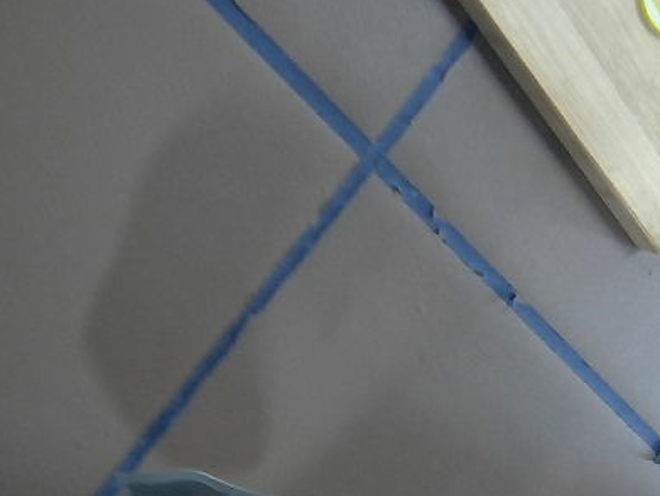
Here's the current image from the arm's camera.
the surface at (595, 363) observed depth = 50.1 centimeters
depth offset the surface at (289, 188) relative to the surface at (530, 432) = -9.9 centimeters
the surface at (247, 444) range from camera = 41.2 centimeters
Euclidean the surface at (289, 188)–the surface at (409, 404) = 14.8 centimeters
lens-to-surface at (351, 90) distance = 39.6 centimeters
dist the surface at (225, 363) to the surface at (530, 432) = 21.2 centimeters
